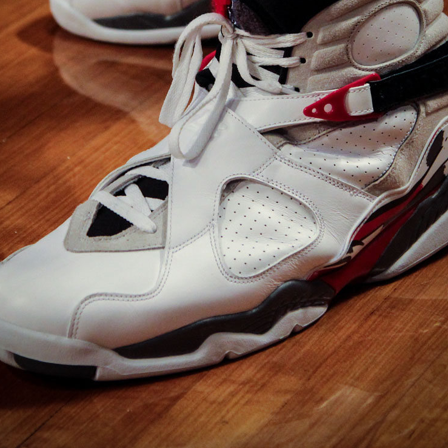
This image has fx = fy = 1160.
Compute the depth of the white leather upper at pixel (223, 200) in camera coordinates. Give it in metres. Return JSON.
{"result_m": 0.669}
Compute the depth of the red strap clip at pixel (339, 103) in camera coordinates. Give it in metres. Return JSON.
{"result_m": 0.660}
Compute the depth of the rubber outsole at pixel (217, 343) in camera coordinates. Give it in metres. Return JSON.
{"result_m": 0.665}
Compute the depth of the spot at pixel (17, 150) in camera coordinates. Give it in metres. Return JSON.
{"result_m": 0.873}
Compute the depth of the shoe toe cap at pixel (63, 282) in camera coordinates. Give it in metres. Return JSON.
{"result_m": 0.650}
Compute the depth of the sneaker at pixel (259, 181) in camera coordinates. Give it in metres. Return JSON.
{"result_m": 0.668}
